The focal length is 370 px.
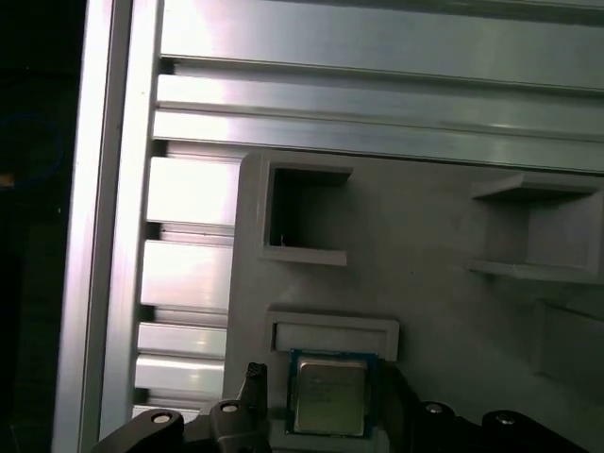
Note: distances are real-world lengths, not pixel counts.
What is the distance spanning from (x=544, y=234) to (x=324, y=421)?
0.405ft

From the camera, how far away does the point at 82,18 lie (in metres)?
1.026

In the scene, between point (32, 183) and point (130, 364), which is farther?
point (32, 183)

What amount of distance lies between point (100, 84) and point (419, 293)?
0.180 metres

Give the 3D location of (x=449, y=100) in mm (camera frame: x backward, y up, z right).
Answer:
(-179, 63, 71)

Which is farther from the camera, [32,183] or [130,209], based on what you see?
[32,183]

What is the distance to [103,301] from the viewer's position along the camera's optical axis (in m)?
0.180

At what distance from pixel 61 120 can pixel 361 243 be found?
1150 mm

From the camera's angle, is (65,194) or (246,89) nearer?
(246,89)

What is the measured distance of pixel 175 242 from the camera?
17.9 cm

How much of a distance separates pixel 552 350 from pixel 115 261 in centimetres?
20.4

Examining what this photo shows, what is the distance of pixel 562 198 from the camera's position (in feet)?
0.484

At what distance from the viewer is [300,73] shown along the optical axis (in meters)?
0.180

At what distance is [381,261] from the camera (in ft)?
0.562

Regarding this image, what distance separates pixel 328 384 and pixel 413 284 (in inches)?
2.30

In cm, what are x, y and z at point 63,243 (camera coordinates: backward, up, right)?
(-102.4, -3.6, -66.1)

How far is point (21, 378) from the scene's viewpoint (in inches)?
40.00

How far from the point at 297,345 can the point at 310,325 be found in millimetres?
11

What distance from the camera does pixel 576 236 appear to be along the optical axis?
14.1 cm

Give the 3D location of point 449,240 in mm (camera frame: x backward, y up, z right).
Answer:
(-171, -4, 68)

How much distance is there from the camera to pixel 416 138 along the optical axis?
0.179 metres
